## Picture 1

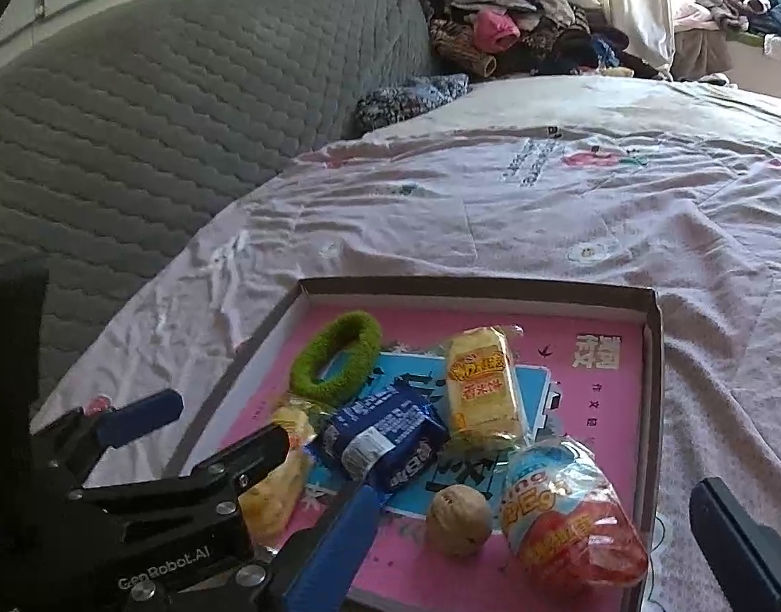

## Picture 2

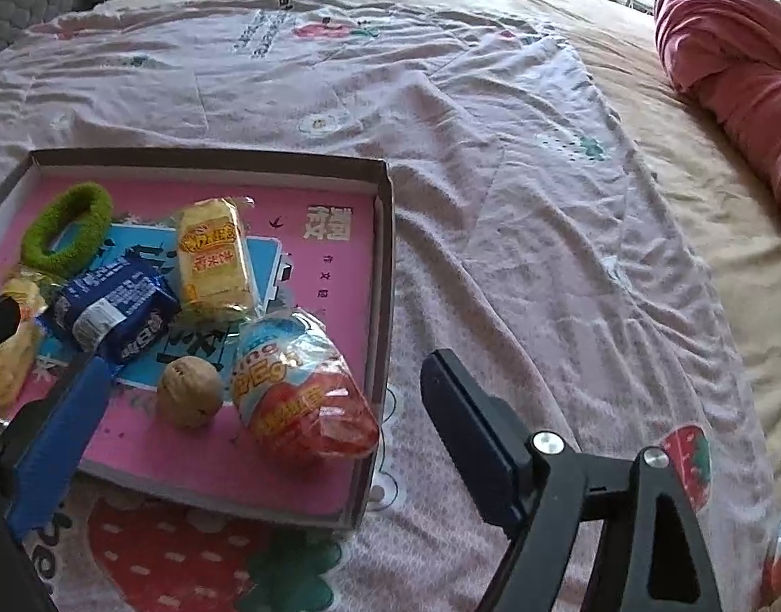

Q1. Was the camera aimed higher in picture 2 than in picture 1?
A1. no

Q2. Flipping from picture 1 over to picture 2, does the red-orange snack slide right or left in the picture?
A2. left

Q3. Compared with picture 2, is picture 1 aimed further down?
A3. no

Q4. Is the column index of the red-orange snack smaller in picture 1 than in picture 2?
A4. no

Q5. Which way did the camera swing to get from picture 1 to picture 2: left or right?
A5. right

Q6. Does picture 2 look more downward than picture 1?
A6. yes

